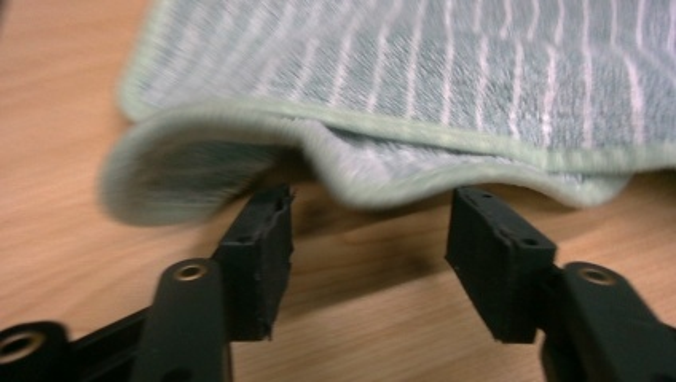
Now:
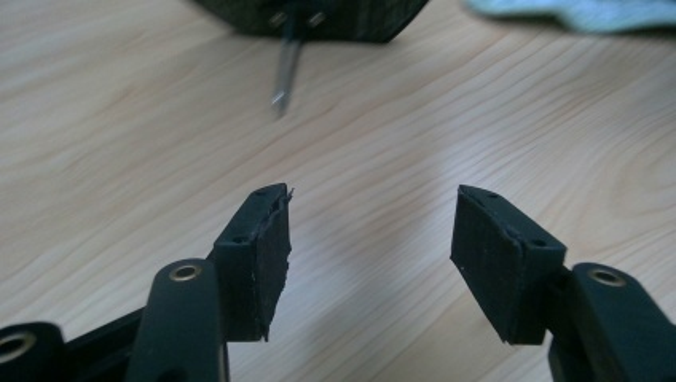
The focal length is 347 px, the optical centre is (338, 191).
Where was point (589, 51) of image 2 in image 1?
out of view
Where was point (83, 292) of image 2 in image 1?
[389, 25]
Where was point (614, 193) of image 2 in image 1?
out of view
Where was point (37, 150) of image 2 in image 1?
out of view
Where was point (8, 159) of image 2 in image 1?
out of view
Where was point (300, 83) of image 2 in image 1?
out of view
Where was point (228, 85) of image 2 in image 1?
out of view
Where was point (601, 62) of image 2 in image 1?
out of view
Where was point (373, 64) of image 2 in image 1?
out of view
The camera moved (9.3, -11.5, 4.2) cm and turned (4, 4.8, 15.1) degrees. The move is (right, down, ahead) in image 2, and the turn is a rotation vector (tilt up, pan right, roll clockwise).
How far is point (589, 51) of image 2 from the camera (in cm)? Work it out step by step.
Same point in image 1: out of view, so can't triangulate
Depth by eye ~ 20.2 cm
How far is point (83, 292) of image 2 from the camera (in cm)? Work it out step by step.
Same point in image 1: (389, 25)
Lens distortion: small
Corrected for the turn = (389, 25) rotated by (-4, -4.8, -15.1) degrees = (319, 51)
Disparity in y = 51 - 292 = -241 px
Pixels from centre = 51 - 191 = -140 px
Depth = (focal length * move down - pixels from centre * move ahead) / disparity = (347 * (-11.5) - (-140) * 4.2) / (-241) = (-3990.5 - (-588)) / (-241) = -3402.5 / (-241) = 14.1 cm
